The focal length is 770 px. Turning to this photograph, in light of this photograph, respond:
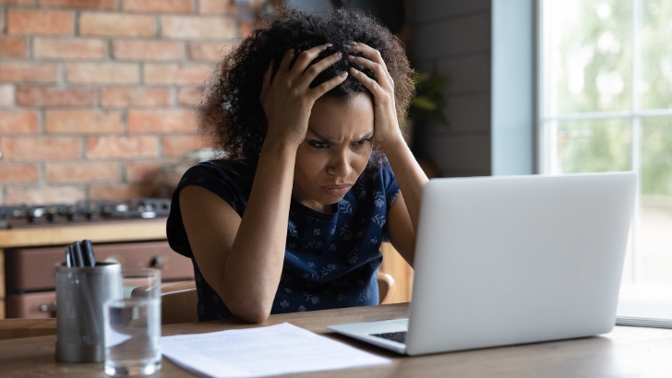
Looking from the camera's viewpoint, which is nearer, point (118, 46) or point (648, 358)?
point (648, 358)

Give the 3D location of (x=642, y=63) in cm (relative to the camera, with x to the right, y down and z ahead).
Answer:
(97, -40, 246)

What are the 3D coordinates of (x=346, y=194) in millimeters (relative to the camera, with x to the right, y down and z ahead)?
(21, 10, 1568)

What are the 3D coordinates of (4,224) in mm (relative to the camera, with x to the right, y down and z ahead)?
(-976, 105, 2279)

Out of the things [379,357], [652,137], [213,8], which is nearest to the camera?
[379,357]

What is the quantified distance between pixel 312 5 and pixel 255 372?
2426 mm

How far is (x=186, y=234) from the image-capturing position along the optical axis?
1.42 m

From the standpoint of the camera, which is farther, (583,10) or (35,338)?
(583,10)

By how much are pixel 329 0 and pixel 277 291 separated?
6.27 ft

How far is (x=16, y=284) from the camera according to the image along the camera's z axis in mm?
2266

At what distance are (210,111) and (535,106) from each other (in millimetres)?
1548

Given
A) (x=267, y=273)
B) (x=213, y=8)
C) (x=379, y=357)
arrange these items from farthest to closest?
(x=213, y=8) > (x=267, y=273) > (x=379, y=357)

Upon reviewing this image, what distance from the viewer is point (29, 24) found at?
268 centimetres

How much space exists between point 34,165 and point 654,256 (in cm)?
212

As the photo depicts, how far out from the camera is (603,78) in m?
2.60

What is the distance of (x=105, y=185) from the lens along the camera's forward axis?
2820 millimetres

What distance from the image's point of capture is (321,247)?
1.49m

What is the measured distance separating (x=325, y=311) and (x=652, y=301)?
0.55m

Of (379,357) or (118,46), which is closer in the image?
(379,357)

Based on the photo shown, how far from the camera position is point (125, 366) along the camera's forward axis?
2.75ft

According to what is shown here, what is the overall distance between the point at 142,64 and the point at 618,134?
5.58 ft

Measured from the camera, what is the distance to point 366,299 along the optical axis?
150 centimetres

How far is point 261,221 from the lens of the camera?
1245mm
